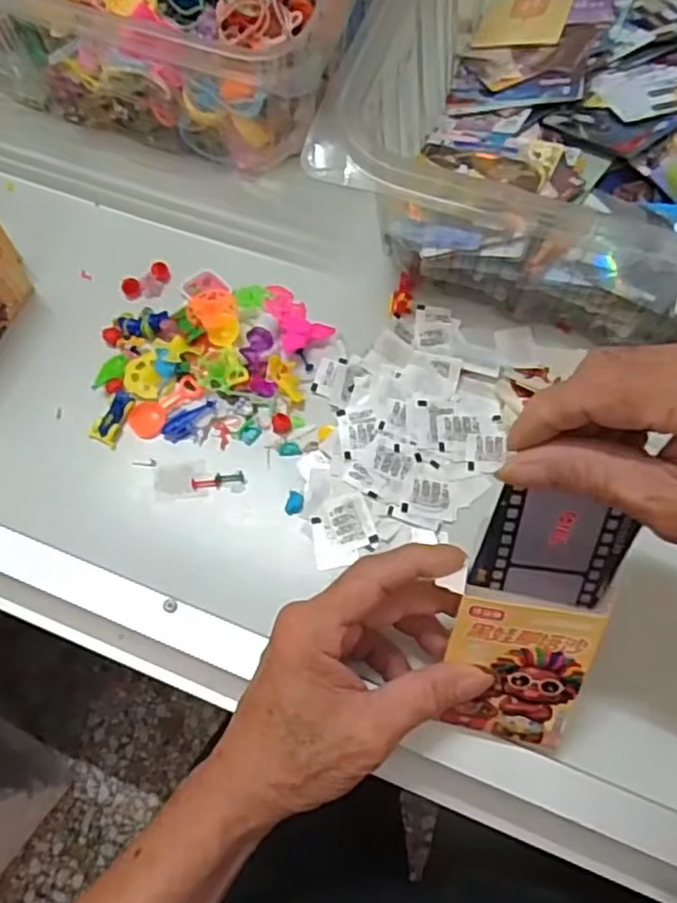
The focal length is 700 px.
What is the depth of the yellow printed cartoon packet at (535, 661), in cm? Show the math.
Endpoints: (445, 652), (597, 652)
Actual span: about 7.3 cm
Span in pixels = 597 - 445 = 152 px
Depth = focal length * actual span / span in pixels = 700 * 7.3 / 152 = 33.6 cm
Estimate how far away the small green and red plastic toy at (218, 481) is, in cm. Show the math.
Endpoints: (190, 486), (245, 477)
Actual span: about 3.3 cm
Span in pixels = sqrt((245 - 190)^2 + (486 - 477)^2) = 56 px
Depth = focal length * actual span / span in pixels = 700 * 3.3 / 56 = 41.2 cm
